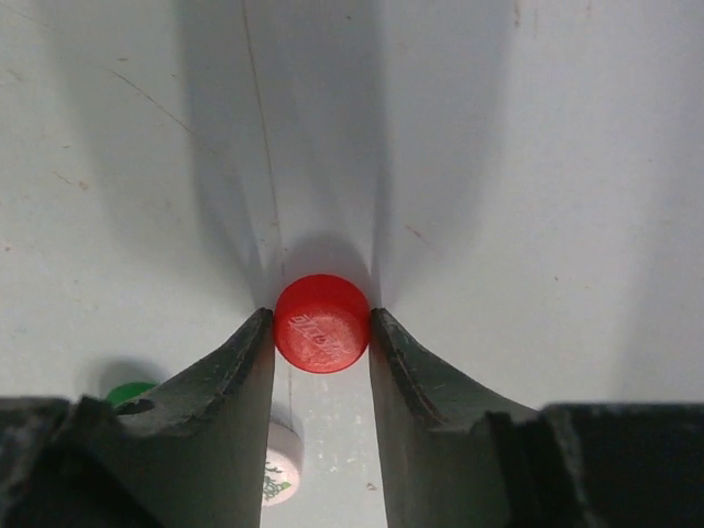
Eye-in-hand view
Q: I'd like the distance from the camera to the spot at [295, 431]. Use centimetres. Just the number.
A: 16.8
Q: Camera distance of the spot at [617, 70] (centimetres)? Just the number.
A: 12.7
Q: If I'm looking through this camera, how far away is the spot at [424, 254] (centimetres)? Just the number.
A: 14.4
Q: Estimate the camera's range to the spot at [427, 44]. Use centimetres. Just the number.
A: 12.2
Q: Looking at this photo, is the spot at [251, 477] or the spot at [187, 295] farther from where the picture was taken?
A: spot at [187, 295]
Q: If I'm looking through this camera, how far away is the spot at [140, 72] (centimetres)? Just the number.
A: 12.0
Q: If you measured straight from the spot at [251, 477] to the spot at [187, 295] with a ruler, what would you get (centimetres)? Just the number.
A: 6.4
